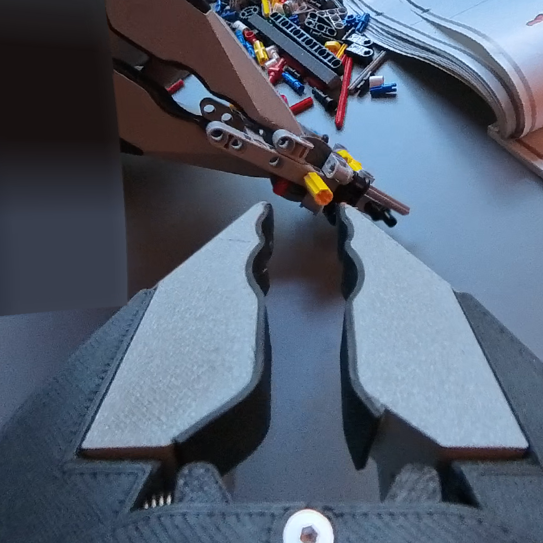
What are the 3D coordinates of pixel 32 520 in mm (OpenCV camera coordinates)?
(-30, 32, 60)

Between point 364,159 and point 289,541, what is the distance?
0.202 metres

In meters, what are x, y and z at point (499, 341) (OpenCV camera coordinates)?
(0.045, 0.013, 0.080)

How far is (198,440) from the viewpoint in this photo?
0.222ft

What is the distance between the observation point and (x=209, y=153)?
0.575 feet

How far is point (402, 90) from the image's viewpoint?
0.242m

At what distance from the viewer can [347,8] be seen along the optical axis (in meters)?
0.300

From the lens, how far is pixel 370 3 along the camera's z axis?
0.960 feet

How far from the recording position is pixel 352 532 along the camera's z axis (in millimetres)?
52

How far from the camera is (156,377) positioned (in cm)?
7.8

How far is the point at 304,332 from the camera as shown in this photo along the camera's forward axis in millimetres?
185

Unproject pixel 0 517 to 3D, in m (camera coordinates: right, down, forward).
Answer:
(-0.035, 0.032, 0.060)

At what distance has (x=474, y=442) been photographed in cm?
6.3
